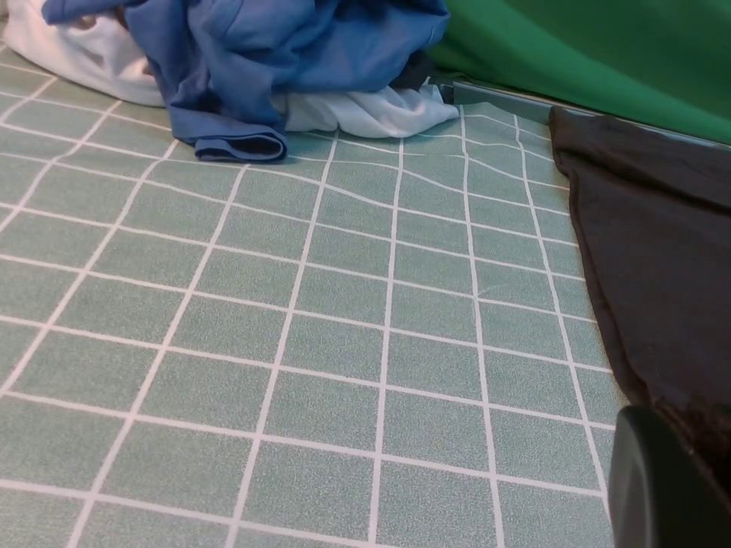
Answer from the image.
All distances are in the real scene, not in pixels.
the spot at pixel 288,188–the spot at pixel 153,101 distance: 0.14 metres
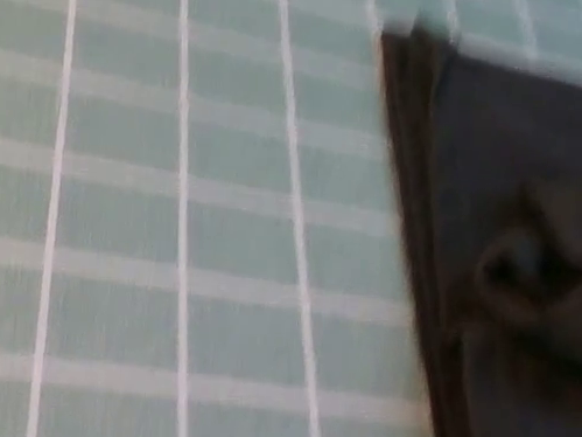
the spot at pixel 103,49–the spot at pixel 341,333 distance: 0.16 metres
